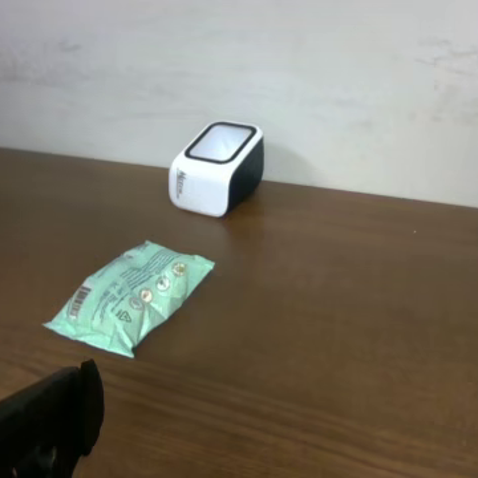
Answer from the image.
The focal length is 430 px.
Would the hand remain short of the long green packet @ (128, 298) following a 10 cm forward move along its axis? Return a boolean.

true

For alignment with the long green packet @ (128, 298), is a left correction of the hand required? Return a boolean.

true

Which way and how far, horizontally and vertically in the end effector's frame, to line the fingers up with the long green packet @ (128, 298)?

13.7 cm left and 11.1 cm down

